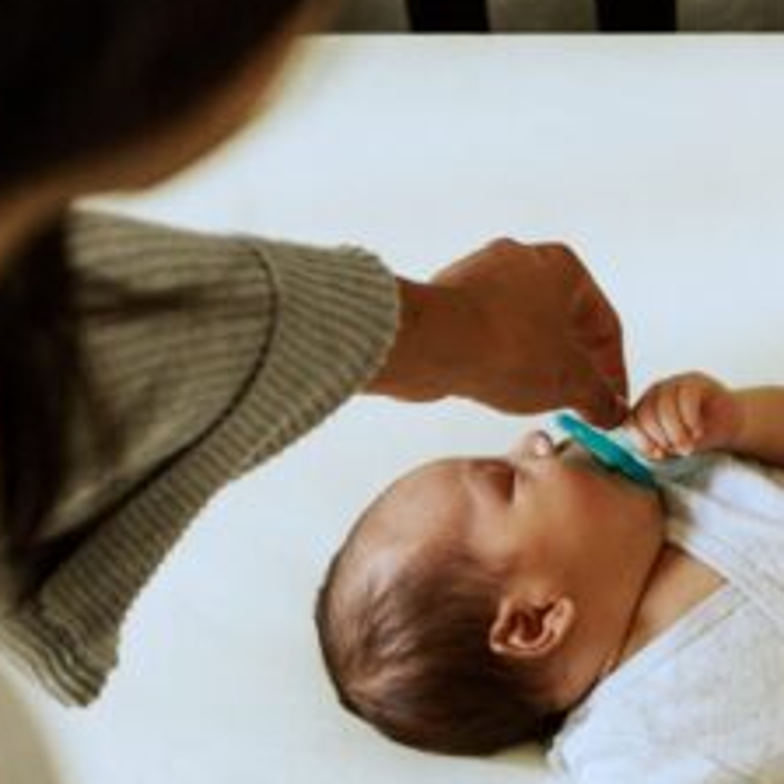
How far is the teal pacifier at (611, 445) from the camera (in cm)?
107.4
